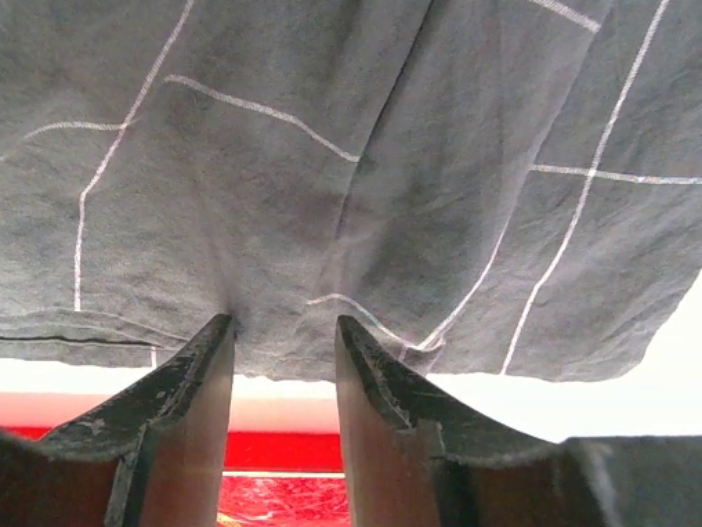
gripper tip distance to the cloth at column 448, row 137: 6.6 cm
